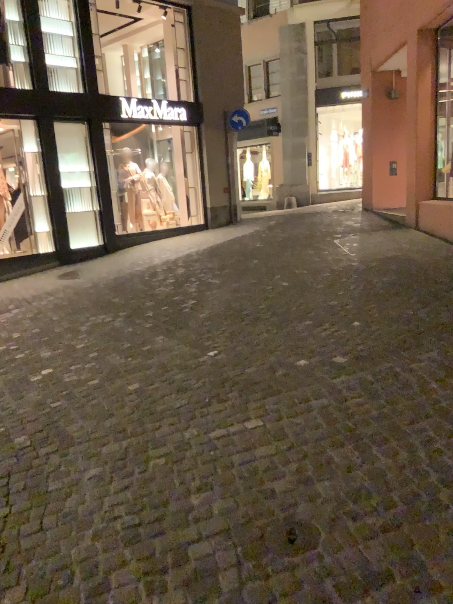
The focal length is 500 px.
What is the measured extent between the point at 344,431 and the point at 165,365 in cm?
176

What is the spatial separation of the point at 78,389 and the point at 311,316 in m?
2.07

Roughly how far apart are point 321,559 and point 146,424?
1511 millimetres

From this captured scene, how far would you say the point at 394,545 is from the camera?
178 cm

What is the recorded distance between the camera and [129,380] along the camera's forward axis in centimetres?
379

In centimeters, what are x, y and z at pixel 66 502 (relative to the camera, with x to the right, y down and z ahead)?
(-75, 97, 237)

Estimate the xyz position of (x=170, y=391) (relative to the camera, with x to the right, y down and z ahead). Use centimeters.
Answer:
(-38, 66, 347)

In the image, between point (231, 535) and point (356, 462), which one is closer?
point (231, 535)

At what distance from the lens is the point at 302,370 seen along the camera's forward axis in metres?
3.44

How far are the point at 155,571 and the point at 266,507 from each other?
20.3 inches

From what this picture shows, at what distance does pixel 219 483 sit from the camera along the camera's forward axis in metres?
2.32

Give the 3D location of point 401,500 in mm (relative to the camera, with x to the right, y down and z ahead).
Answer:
(702, 818, 2010)

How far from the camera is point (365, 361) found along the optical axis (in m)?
3.42

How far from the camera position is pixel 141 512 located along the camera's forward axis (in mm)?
2205

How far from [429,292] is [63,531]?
368 cm

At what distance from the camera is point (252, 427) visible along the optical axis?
2.80 metres

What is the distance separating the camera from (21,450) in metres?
2.97

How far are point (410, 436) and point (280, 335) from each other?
1810 mm

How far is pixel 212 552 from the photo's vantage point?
1.89 m
